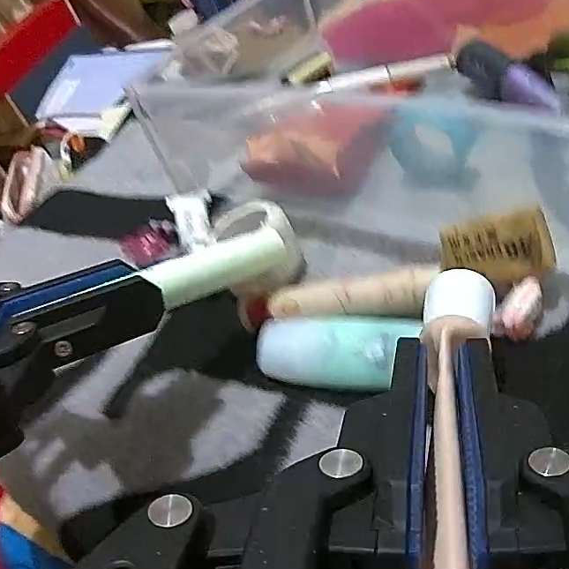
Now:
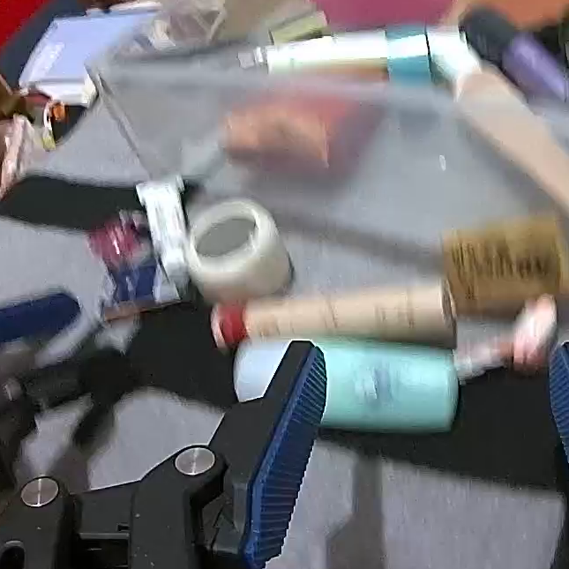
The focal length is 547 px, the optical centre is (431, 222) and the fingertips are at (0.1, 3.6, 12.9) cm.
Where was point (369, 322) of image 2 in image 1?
[377, 299]
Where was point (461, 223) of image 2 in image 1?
[457, 219]
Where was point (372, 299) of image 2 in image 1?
[380, 280]
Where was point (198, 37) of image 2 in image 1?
[211, 76]
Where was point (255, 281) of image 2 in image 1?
[276, 271]
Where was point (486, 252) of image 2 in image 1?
[479, 241]
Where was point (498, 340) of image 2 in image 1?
[490, 314]
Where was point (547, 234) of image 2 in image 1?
[530, 222]
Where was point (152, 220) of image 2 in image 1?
[180, 225]
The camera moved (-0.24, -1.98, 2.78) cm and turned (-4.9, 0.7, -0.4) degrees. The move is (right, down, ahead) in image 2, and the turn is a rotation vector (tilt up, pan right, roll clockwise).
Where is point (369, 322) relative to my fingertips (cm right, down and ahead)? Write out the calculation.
Same point in image 1: (377, 299)
Lens distortion: small
With the camera's turn undone = (377, 299) rotated by (4.9, -0.7, 0.4) degrees = (370, 251)
Shift in y = 251 - 322 = -71 px
Pixels from centre = 251 - 222 = 29 px
Depth = (focal length * move down - pixels from centre * move ahead) / shift = (547 * (-1.98) - 29 * 2.78) / (-71) = (-1083.06 - 80.62) / (-71) = -1163.68 / (-71) = 16.4 cm
Right of the camera = (x - centre x) * depth / focal length = (369 - 431) * 16.4 / 547 = -1.9 cm
Down from the camera = (y - centre y) * depth / focal length = (322 - 222) * 16.4 / 547 = 3.0 cm
From the fingertips = (right, down, depth) - fingertips = (-1.9, 3.0, 16.4) - (0.1, 3.6, 12.9) = (-2.0, -0.6, 3.5) cm
Would the fingertips close on that exact spot? no
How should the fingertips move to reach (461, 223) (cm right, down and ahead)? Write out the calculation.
Same point in image 1: (457, 219)
Lens distortion: small
With the camera's turn undone = (457, 219) rotated by (4.9, -0.7, 0.4) degrees = (451, 172)
Shift in y = 172 - 223 = -51 px
Pixels from centre = 172 - 222 = -50 px
Depth = (focal length * move down - pixels from centre * move ahead) / shift = (547 * (-1.98) - (-50) * 2.78) / (-51) = (-1083.06 - (-139)) / (-51) = -944.06 / (-51) = 18.5 cm
Right of the camera = (x - centre x) * depth / focal length = (461 - 431) * 18.5 / 547 = 1.0 cm
Down from the camera = (y - centre y) * depth / focal length = (223 - 222) * 18.5 / 547 = 0.0 cm
From the fingertips = (right, down, depth) - fingertips = (1.0, 0.0, 18.5) - (0.1, 3.6, 12.9) = (0.9, -3.6, 5.6) cm
Would the fingertips close on that exact spot? no
